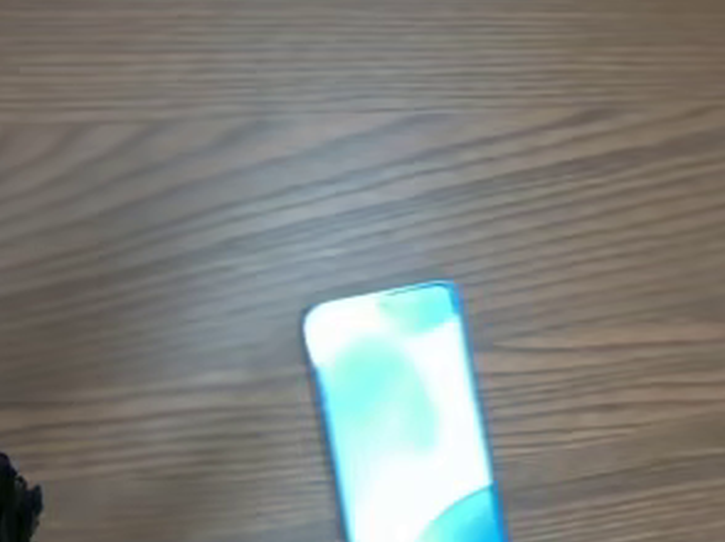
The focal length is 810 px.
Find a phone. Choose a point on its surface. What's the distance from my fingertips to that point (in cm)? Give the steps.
Where the fingertips would meet: at (408, 499), depth ≈ 9.5 cm
Phone: at (383, 338), depth ≈ 38.3 cm
Forward = object depth − fingertip depth = 38.3 − 9.5 = 28.8 cm
Right of the fingertips ≈ -1.5 cm
Down from the fingertips ≈ 2.5 cm
Straight-line distance = √(forward² + right² + down²) = √(28.8² + (-1.5)² + 2.5²) = 28.9 cm
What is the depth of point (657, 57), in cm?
45.9
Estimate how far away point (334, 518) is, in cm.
37.2
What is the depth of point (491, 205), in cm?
41.8
